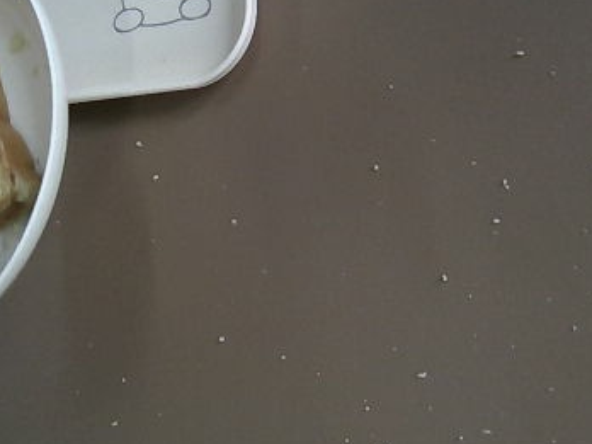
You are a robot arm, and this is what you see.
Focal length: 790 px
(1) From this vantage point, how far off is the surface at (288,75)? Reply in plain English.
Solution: The range from the camera to the surface at (288,75) is 35.4 cm.
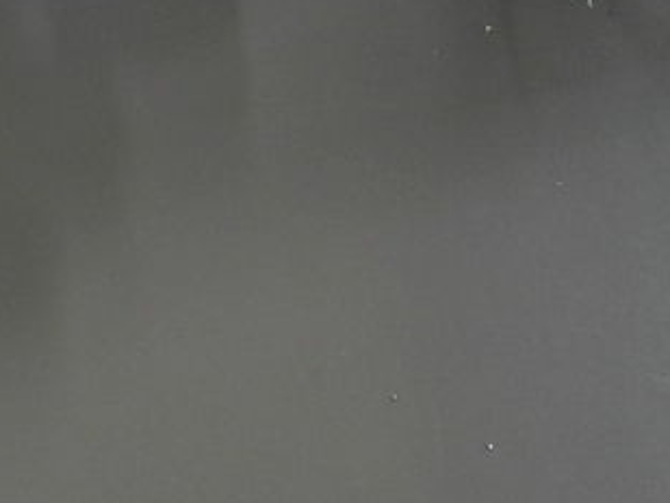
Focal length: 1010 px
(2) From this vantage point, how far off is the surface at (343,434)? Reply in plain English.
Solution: The range from the camera to the surface at (343,434) is 40.8 cm.
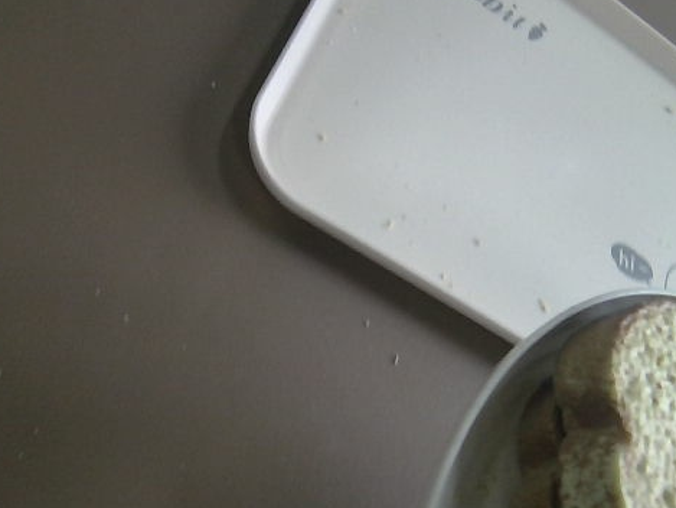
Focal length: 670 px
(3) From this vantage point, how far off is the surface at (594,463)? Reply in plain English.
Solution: The range from the camera to the surface at (594,463) is 15.7 cm.
